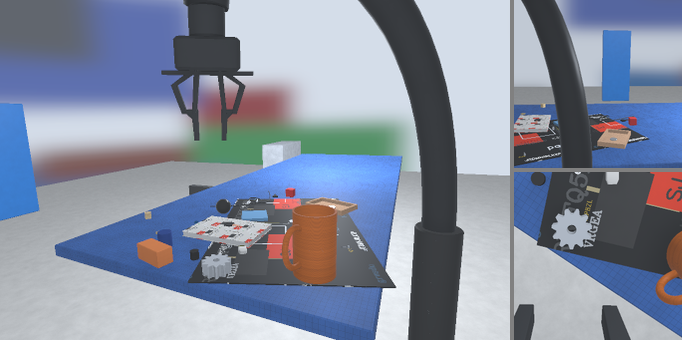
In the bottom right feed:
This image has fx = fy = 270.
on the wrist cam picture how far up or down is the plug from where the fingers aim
56 millimeters up
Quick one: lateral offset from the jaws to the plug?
54 millimeters to the right
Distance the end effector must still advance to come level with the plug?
228 millimeters
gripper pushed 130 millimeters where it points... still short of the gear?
Yes
